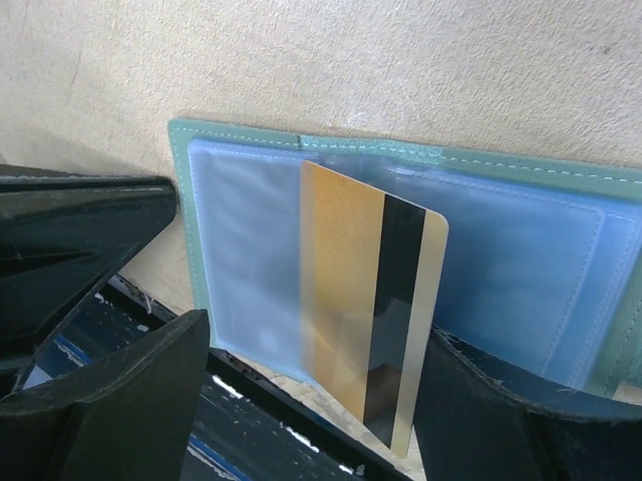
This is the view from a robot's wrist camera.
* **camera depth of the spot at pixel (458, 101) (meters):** 0.118
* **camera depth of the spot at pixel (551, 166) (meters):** 0.114
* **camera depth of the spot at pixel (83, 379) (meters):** 0.082
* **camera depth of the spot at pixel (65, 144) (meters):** 0.202
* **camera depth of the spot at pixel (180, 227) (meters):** 0.189
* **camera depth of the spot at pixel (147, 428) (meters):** 0.090
